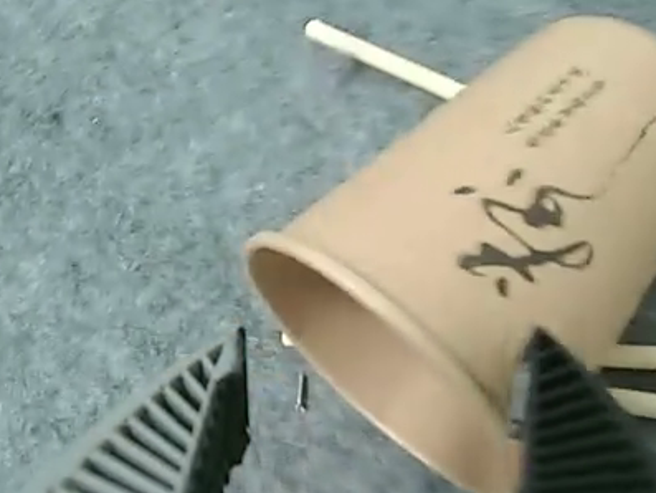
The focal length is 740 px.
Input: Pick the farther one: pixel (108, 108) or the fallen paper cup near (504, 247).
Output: Pixel (108, 108).
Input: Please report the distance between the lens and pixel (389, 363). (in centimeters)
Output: 17.9 cm.
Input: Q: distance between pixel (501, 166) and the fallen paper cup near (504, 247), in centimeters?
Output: 1.8 cm.
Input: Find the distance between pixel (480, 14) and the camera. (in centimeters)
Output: 22.2 cm.
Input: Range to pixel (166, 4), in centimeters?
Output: 25.8 cm.
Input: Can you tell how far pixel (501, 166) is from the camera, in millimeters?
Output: 142 mm.
